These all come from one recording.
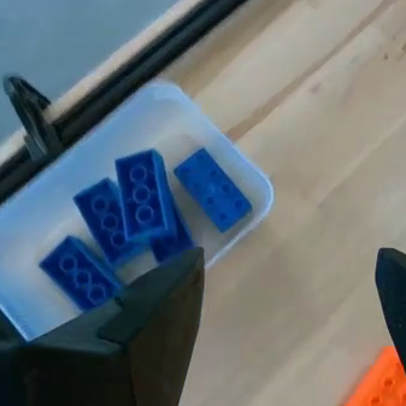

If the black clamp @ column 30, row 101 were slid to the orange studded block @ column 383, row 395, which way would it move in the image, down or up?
down
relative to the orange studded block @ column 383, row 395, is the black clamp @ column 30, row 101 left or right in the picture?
left
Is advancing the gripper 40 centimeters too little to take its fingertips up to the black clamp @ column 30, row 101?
No
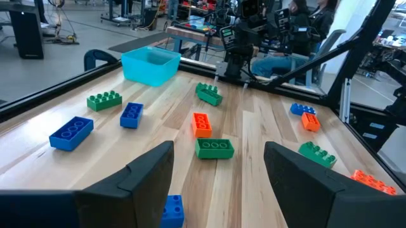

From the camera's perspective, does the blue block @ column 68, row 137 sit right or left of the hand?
left
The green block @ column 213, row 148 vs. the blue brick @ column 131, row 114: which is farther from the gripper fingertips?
blue brick
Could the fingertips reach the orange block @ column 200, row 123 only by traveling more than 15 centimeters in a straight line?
Yes
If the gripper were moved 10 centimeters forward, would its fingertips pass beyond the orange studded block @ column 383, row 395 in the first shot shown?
No
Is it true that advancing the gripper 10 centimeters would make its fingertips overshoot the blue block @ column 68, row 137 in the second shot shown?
No
